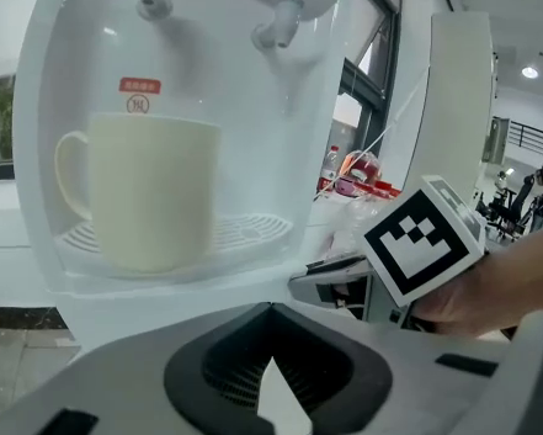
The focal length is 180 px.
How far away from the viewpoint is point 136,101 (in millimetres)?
120

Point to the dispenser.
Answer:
(64, 57)

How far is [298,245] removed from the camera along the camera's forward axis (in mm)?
255

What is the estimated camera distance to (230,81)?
154 millimetres

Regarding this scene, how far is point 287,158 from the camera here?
21.4cm

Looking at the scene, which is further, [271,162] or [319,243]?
[319,243]

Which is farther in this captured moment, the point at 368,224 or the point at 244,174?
the point at 244,174

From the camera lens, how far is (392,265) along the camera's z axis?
0.369ft

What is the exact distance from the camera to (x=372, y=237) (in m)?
0.125

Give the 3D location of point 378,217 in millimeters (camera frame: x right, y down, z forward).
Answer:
(77, 0, 123)

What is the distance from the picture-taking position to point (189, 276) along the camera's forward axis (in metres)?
0.173

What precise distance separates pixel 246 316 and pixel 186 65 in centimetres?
19.9

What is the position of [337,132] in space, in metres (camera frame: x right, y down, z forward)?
(0.497, -0.633, 1.270)

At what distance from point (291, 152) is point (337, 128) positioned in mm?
1282

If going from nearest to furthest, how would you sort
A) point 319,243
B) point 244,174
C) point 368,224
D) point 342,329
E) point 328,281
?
point 342,329 → point 368,224 → point 328,281 → point 244,174 → point 319,243

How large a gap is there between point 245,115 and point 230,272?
6.73 inches

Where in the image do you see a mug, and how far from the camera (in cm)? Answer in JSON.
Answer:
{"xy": [153, 192], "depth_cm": 8.1}

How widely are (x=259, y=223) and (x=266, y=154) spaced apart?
0.260ft

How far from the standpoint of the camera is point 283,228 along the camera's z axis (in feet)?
0.709
